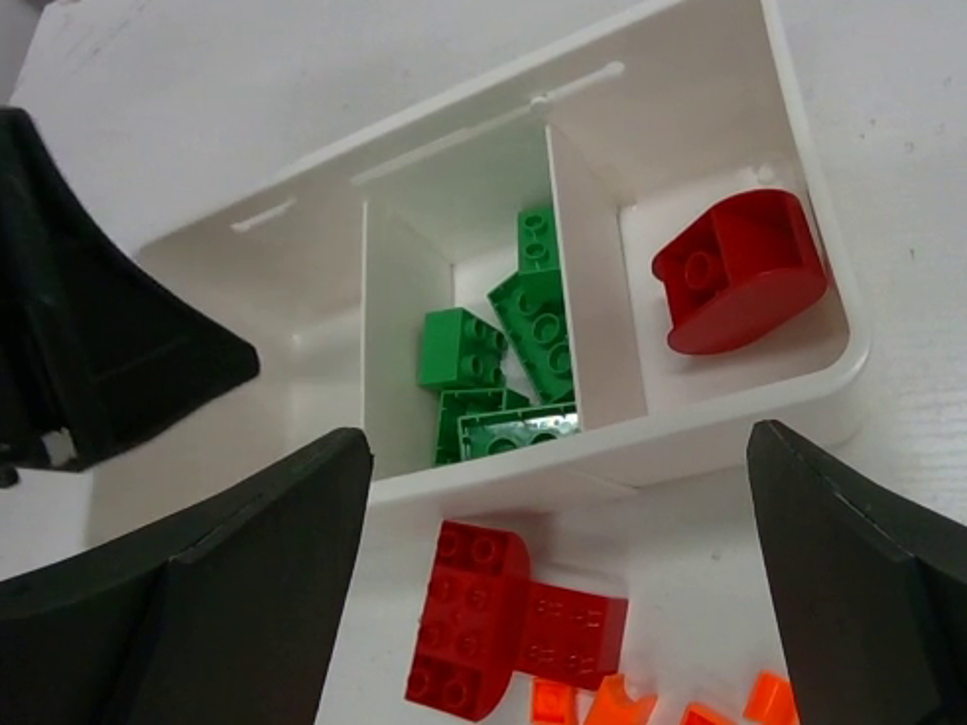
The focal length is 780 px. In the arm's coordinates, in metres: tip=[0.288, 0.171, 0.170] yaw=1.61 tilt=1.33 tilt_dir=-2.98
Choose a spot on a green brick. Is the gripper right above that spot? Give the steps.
Green brick: pixel (459, 345)
Spot straight below the gripper: (764, 551)
Gap right in the image ≈ -0.102 m
Gap up in the image ≈ 0.082 m
Image right, in the arm's axes = (cos(yaw), sin(yaw)) = (cos(1.61), sin(1.61)) = (-0.039, 0.999)
Image up, in the arm's axes = (-sin(yaw), cos(yaw)) = (-0.999, -0.039)
Move = gap right · image right + gap up · image up = -0.102 · (-0.039, 0.999) + 0.082 · (-0.999, -0.039) = (-0.078, -0.105) m
Target = tip + move = (0.288, 0.171) + (-0.078, -0.105) = (0.210, 0.066) m
Length of the move = √((-0.078)² + (-0.105)²) = 0.131 m
Lined up (within 0.02 m)? 0.131 ≥ 0.02, so no
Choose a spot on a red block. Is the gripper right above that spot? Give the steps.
Red block: pixel (741, 270)
Spot straight below the gripper: (764, 551)
Gap right in the image ≈ 0.016 m (as if seen from straight overhead; perspective puts the point's pixel left of the landing spot)
Gap up in the image ≈ 0.079 m
Image right, in the arm's axes = (cos(yaw), sin(yaw)) = (cos(1.61), sin(1.61)) = (-0.039, 0.999)
Image up, in the arm's axes = (-sin(yaw), cos(yaw)) = (-0.999, -0.039)
Move = gap right · image right + gap up · image up = 0.016 · (-0.039, 0.999) + 0.079 · (-0.999, -0.039) = (-0.080, 0.013) m
Target = tip + move = (0.288, 0.171) + (-0.080, 0.013) = (0.208, 0.184) m
Length of the move = √((-0.080)² + 0.013²) = 0.081 m
Lined up (within 0.02 m)? 0.081 ≥ 0.02, so no
